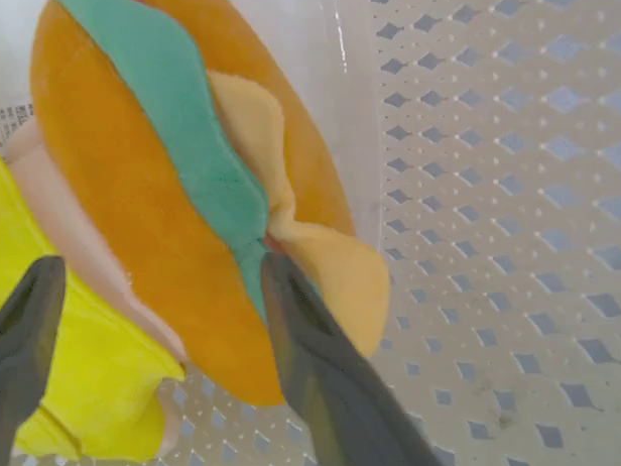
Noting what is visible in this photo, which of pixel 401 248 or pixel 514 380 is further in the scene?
pixel 401 248

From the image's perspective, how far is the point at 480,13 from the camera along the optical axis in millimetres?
159

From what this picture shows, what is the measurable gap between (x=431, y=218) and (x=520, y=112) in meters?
0.052

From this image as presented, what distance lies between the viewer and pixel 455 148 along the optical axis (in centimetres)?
18.2

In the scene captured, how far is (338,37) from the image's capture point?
0.698 ft

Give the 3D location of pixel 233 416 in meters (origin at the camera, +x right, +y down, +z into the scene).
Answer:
(-0.031, 0.074, 0.195)

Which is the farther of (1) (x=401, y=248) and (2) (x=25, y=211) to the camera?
(1) (x=401, y=248)

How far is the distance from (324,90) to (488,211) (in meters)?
0.085

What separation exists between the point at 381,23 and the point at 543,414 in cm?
13.9

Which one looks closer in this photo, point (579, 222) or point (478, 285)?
point (579, 222)

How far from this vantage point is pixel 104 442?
148 mm

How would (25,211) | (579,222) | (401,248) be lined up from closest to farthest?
(25,211) → (579,222) → (401,248)

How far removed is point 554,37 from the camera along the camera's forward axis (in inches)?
5.62

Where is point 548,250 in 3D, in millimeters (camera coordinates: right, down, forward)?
(65, 5, 160)

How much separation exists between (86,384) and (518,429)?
12.7cm

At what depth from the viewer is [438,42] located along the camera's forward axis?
0.579 ft

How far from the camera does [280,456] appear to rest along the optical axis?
0.592ft

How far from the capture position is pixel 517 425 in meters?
0.161

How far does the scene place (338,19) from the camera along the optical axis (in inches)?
8.25

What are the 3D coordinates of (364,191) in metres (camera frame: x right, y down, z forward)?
(0.021, -0.018, 0.225)

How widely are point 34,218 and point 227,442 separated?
0.114m

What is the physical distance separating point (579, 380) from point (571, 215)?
0.044 meters

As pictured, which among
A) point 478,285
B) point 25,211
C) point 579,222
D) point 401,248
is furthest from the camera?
point 401,248
